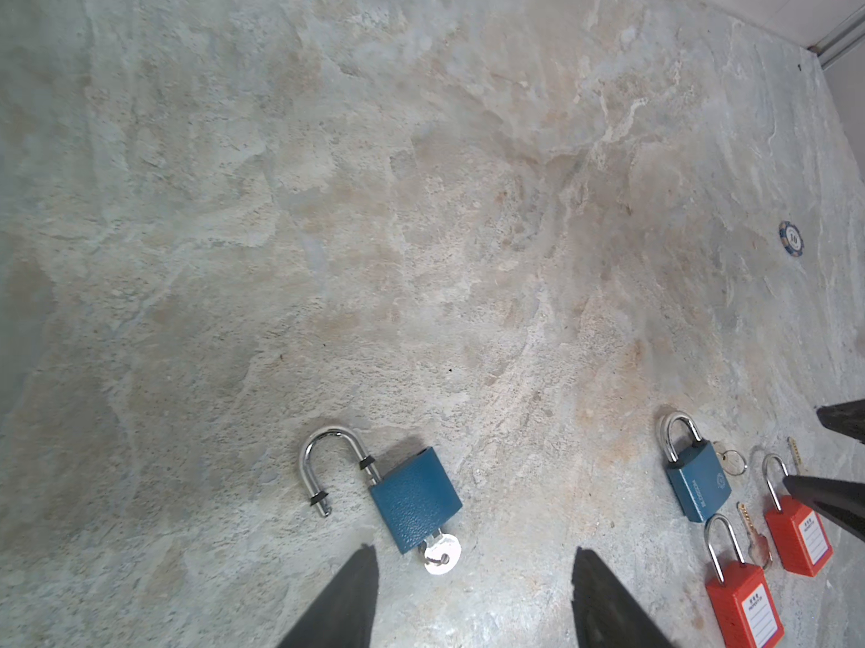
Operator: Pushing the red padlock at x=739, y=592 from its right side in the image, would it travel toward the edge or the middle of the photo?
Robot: the middle
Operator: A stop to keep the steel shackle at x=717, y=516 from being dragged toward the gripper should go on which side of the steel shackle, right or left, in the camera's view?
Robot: left
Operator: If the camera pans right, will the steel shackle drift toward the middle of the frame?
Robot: yes
